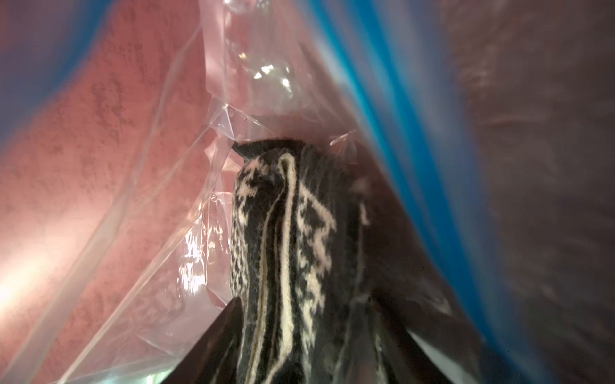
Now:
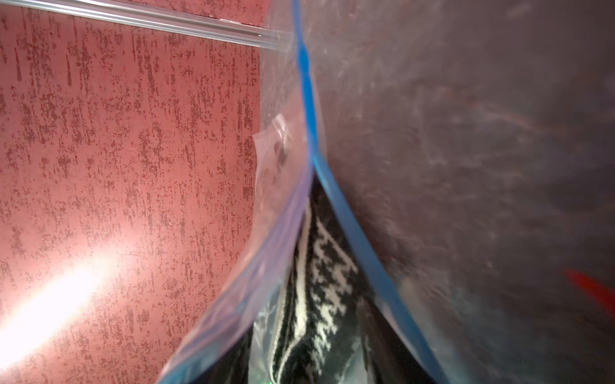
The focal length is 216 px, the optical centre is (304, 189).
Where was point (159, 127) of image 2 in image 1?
[117, 82]
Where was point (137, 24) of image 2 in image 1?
out of view
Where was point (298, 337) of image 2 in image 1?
on the gripper
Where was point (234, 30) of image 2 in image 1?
out of view
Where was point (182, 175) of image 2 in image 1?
[150, 144]
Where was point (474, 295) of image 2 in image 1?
moved
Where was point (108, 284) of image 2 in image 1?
[69, 265]
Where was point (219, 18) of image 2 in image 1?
out of view
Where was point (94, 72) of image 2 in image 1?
out of view
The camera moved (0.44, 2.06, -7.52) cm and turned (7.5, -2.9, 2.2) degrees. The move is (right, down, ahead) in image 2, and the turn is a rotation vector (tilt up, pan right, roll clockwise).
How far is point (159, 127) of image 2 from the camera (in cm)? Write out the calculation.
Same point in image 1: (117, 82)
Lens distortion: small, but non-square pixels can throw off triangulation
Depth ≈ 59.7 cm
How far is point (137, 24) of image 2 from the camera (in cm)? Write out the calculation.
Same point in image 1: out of view, so can't triangulate
Depth ≈ 52.8 cm
